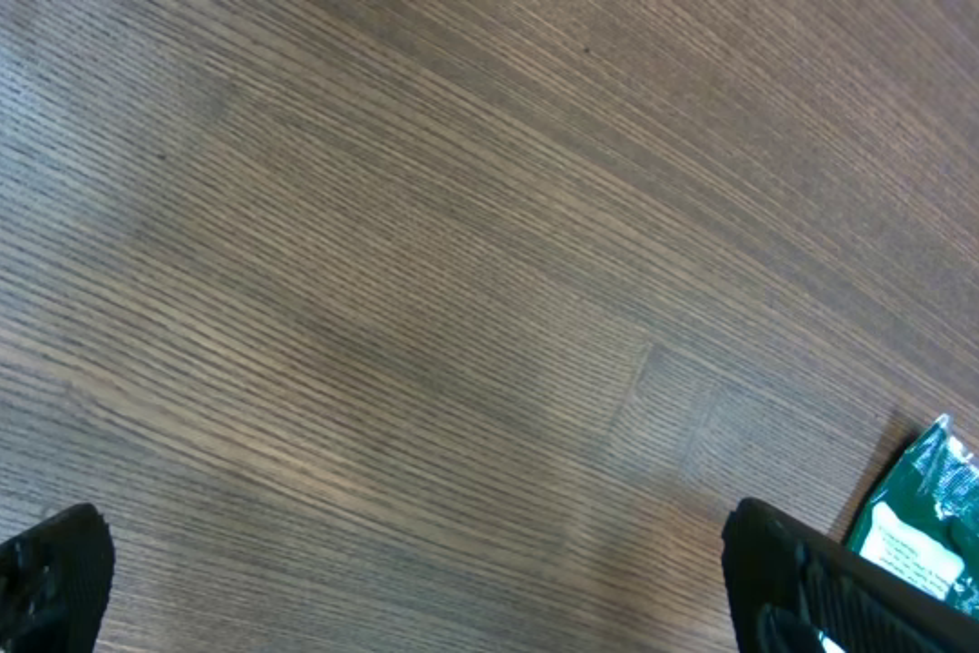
Compared with the fingertips, the green glove packet at [921, 534] sits off to the side by 21.7 centimetres right.
The estimated depth of the green glove packet at [921, 534] from the camera is 25.1 centimetres.
